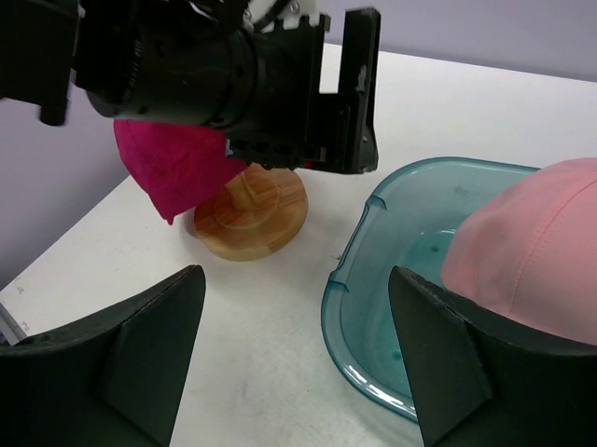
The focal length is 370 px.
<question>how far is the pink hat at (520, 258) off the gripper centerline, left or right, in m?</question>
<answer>It comes to 0.157m right.</answer>
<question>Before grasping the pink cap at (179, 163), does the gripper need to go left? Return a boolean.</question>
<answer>True</answer>
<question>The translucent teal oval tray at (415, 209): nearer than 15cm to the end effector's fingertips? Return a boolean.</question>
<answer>False</answer>
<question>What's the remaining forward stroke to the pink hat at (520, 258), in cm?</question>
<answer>About 6.0cm along the axis.</answer>
